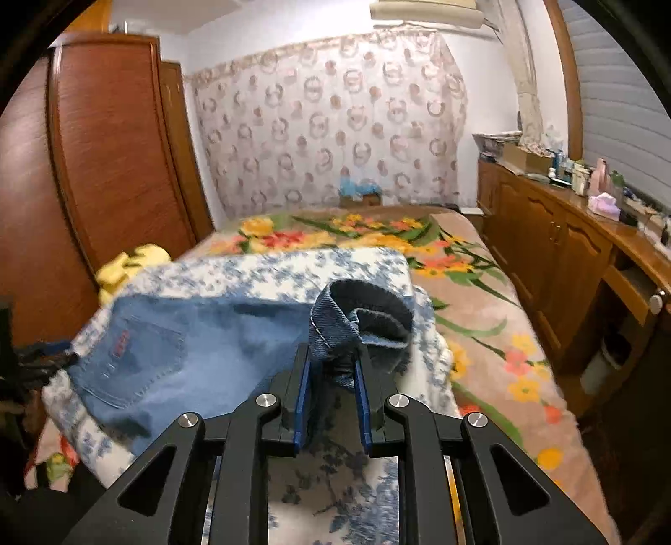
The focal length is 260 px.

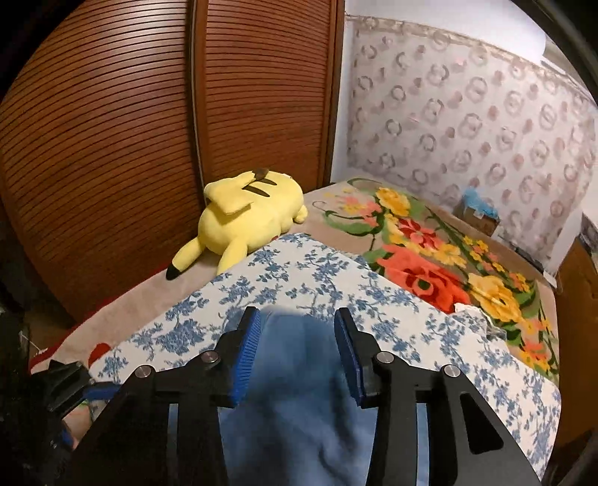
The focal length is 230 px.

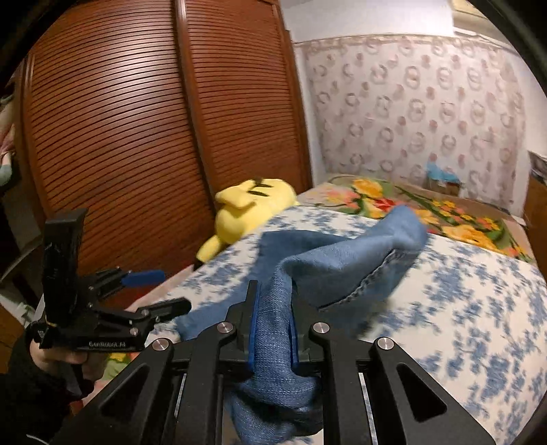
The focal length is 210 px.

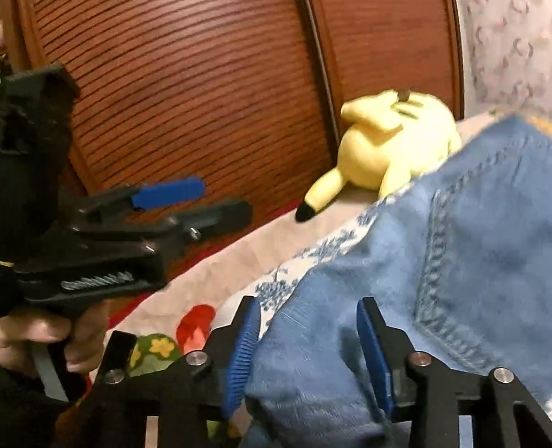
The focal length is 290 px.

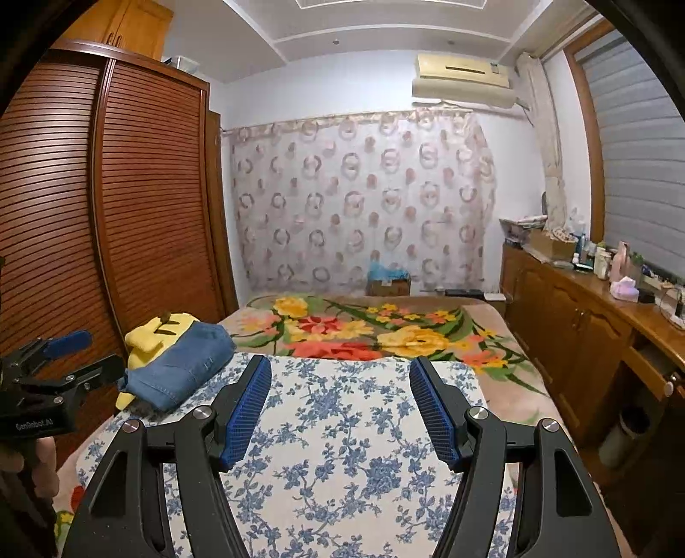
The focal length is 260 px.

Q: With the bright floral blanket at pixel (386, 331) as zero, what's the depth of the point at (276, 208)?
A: 86.2 cm
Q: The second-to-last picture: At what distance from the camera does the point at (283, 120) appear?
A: 70.6 cm
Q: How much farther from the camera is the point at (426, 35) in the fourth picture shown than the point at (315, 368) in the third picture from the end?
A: 68.2 cm
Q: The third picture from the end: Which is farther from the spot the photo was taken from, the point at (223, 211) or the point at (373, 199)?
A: the point at (373, 199)
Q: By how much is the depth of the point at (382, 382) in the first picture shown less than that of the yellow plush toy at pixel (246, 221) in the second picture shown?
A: 51.7 cm
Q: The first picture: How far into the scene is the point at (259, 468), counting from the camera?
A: 5.2 cm
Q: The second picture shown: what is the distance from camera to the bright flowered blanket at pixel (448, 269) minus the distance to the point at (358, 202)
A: -28.4 cm
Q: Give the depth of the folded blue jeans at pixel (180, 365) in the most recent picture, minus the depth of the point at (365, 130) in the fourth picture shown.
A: -10.2 cm
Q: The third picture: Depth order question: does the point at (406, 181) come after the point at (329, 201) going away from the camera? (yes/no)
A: yes
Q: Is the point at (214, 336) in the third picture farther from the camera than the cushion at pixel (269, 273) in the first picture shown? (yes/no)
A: no
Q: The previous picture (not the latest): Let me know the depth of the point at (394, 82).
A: 77.6 cm
